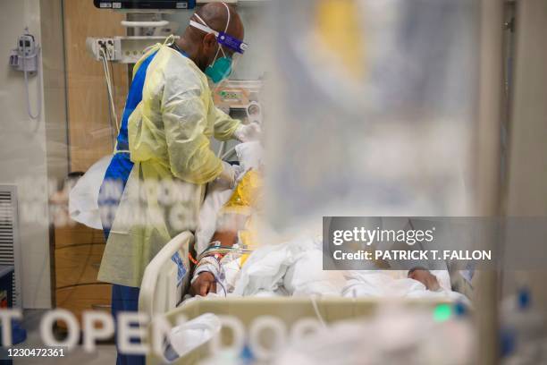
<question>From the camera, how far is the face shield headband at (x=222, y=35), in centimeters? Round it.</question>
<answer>319 centimeters</answer>
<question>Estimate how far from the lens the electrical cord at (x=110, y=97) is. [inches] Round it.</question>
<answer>127 inches</answer>
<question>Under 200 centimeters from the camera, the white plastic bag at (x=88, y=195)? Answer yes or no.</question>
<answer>no</answer>
